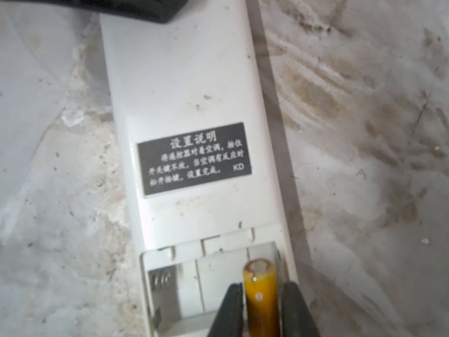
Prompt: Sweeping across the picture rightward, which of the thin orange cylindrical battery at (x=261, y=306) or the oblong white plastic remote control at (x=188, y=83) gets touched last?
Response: The thin orange cylindrical battery

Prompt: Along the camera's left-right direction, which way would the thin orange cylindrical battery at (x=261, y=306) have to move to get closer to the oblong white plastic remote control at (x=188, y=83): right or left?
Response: Left

